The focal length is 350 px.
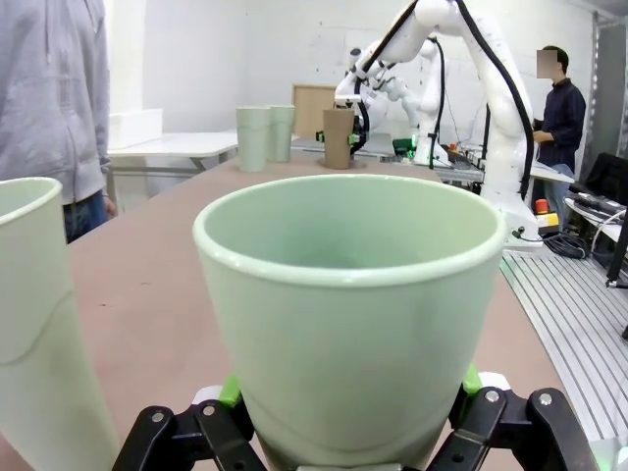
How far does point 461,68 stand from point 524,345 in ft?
11.413

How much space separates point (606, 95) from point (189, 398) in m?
4.076

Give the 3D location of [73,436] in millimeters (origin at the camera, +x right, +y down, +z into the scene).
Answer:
(-122, 90, 127)

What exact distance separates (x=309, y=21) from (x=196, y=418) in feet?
12.784

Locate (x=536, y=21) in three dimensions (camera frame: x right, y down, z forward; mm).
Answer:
(2161, -2348, 2564)

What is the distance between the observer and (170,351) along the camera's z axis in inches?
10.33

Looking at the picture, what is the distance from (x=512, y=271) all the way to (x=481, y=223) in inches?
30.05

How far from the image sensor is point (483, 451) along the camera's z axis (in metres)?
0.072

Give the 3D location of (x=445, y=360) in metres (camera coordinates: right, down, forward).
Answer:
(0.028, 0.024, 0.074)

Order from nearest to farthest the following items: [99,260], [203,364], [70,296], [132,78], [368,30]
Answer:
[70,296]
[203,364]
[99,260]
[132,78]
[368,30]

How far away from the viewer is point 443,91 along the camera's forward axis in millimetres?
1775

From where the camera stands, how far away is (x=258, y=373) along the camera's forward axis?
7.8 cm

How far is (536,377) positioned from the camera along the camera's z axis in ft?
0.822

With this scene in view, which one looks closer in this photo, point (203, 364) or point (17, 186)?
point (17, 186)

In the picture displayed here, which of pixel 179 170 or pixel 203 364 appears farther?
pixel 179 170

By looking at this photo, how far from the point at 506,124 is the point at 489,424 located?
2.739ft

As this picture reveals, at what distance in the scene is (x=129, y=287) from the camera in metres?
0.345

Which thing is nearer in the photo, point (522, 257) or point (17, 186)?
point (17, 186)

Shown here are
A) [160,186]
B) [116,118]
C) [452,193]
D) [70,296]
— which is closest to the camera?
[452,193]

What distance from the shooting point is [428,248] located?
0.384 ft

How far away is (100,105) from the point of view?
73.8cm

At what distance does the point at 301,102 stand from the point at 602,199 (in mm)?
1919

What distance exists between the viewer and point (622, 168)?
1.943 metres
